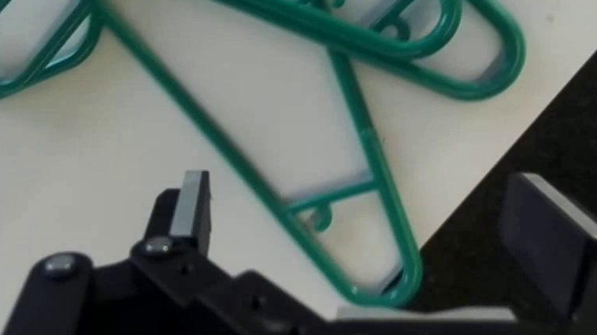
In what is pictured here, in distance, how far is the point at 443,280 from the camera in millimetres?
1028

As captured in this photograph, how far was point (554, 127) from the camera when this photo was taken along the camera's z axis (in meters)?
0.964

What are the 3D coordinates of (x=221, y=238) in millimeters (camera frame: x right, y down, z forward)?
(-43, 39, 300)

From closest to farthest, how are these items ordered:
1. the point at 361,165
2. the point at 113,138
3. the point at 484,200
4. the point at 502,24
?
the point at 502,24, the point at 361,165, the point at 113,138, the point at 484,200

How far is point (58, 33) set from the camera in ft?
0.973

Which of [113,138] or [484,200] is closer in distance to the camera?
[113,138]

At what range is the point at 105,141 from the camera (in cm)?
30.8

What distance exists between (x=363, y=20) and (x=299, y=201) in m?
0.099

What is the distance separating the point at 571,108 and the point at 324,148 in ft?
2.669

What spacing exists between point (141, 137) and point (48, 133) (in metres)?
0.063

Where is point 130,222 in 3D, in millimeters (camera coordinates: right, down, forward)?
(-98, 32, 310)

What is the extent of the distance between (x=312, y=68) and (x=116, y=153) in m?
0.125

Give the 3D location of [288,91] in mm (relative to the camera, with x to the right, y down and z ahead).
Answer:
(-5, -40, 282)

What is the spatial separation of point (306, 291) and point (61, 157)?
16.4 cm

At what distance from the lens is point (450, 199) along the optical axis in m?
0.274

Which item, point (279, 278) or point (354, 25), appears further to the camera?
point (279, 278)

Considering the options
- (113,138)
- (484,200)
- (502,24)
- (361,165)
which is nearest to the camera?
(502,24)

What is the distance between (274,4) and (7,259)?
0.756 feet

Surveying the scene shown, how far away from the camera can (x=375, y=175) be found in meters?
0.274

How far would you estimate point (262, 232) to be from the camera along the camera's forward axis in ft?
0.969

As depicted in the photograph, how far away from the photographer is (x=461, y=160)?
27.0 centimetres

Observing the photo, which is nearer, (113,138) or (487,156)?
(487,156)

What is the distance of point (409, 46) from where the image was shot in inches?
9.96
